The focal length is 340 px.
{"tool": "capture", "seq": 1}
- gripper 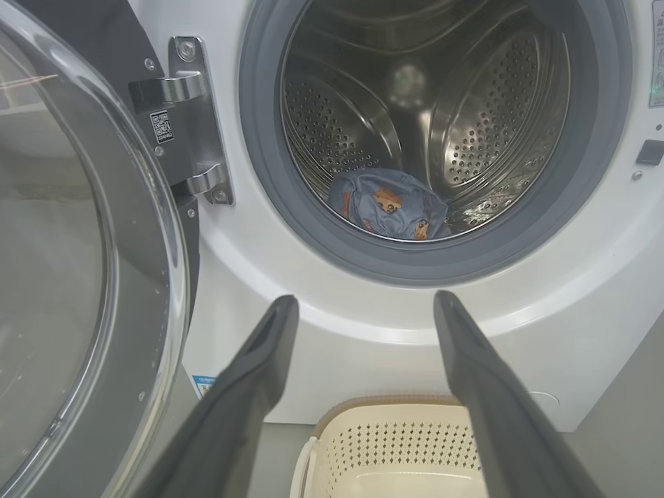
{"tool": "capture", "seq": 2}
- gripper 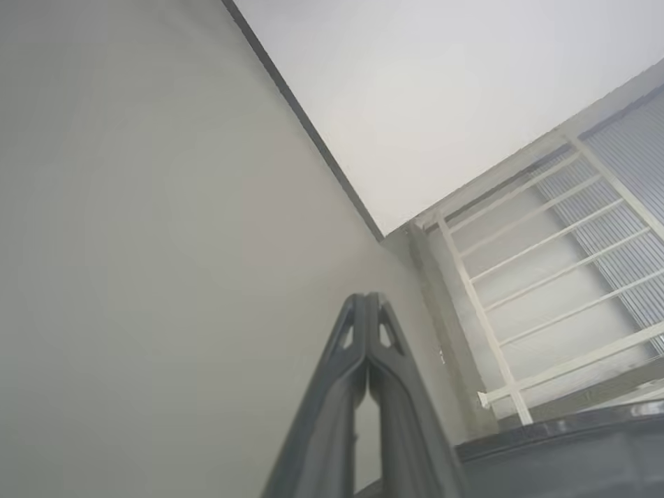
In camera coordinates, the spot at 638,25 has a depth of 810 mm.
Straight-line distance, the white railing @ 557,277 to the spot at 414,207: 609 mm.
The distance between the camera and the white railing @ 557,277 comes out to 1203 mm.
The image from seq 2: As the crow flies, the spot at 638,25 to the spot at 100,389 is 1453 mm.
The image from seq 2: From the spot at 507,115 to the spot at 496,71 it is 142 mm.
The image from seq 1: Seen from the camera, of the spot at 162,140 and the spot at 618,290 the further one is the spot at 618,290.
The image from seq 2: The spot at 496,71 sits 992 mm from the camera.
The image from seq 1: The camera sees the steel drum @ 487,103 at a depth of 537 mm.
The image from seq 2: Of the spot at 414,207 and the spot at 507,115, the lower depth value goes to the spot at 507,115.
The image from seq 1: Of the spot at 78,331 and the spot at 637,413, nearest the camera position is the spot at 78,331.
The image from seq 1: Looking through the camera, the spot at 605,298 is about 321 mm away.
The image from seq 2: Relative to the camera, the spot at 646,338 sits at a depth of 949 mm.
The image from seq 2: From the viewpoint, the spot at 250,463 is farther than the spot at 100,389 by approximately 98 mm.
